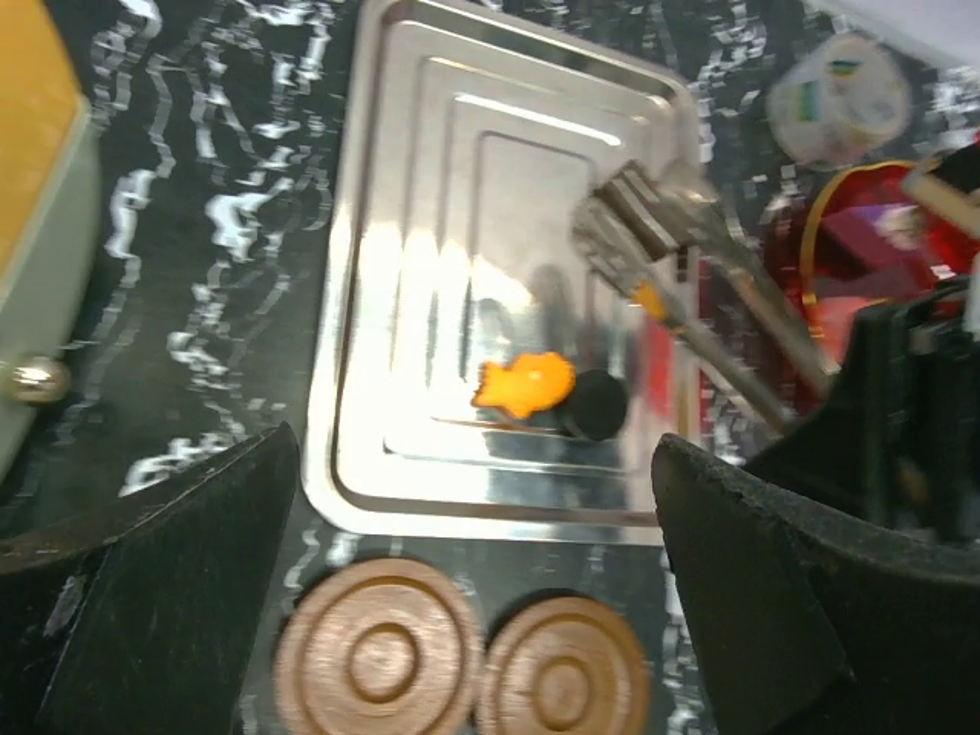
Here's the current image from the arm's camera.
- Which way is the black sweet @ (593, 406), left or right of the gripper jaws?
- Right.
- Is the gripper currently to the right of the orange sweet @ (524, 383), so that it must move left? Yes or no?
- No.
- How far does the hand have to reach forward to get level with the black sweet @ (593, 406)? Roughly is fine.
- About 15 cm.
